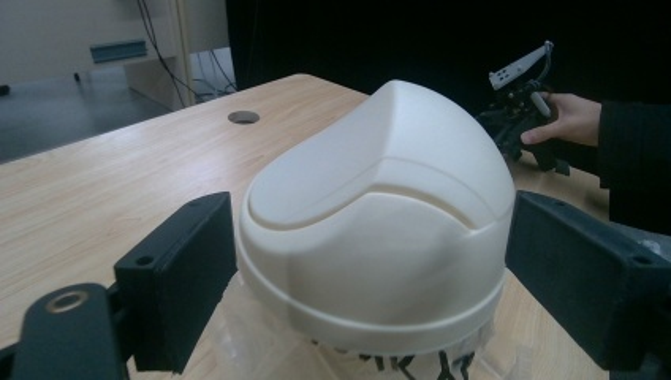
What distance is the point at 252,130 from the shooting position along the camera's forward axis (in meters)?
0.516

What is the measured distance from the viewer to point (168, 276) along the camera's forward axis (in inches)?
2.50

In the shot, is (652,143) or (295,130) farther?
(295,130)

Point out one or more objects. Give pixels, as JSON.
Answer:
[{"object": "dome", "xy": [380, 222]}]

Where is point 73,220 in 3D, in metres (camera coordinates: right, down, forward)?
(-0.254, 0.030, 0.330)

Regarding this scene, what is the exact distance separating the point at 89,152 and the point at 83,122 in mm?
1514

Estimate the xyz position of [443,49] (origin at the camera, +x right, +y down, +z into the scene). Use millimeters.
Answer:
(365, -475, 1156)

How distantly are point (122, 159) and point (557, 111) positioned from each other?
0.563m

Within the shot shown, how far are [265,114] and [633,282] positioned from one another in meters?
0.548

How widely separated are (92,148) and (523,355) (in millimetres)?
518

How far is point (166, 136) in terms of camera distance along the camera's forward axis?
473mm

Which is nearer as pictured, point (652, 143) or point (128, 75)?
point (652, 143)

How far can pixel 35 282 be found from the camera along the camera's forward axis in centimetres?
27.3

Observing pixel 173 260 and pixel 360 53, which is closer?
pixel 173 260

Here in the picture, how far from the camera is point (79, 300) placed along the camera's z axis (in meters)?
0.058

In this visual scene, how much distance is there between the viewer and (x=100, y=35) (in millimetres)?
1284

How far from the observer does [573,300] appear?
7.5cm

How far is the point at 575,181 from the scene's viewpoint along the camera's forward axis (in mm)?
514
